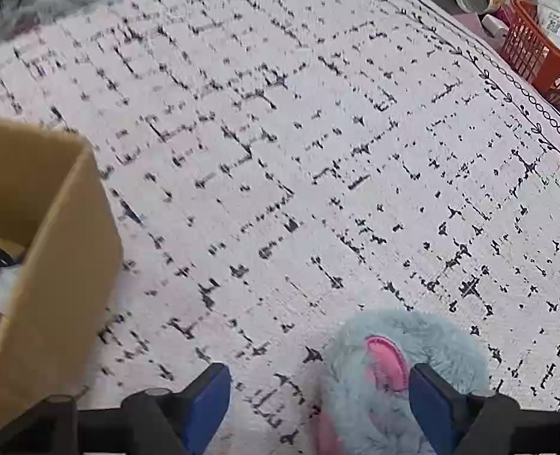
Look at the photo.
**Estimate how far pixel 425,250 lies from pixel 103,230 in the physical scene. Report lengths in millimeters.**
~190 millimeters

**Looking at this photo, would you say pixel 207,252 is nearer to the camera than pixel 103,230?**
no

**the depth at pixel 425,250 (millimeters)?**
Around 269 millimeters.

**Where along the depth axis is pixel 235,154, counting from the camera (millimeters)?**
Roughly 278 millimeters from the viewpoint.

